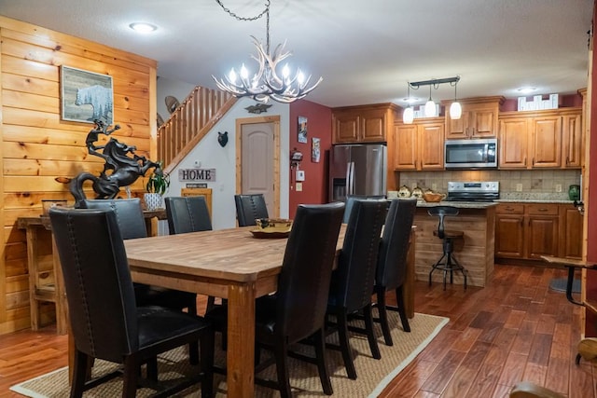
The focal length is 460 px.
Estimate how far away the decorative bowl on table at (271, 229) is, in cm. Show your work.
Opposite edges: (250, 230), (291, 230)
Physical size ~ 27.2 cm
Size in the image = 291 - 250 = 41 px
Distance from the camera = focal length * physical size / size in the image = 460 * 27.2 / 41 = 305.2 cm
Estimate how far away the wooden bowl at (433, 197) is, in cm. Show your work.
Opposite edges: (422, 196), (444, 197)
Physical size ~ 27.0 cm
Size in the image = sqrt((444 - 422)**2 + (197 - 196)**2) = 22 px
Distance from the camera = focal length * physical size / size in the image = 460 * 27.0 / 22 = 564.5 cm
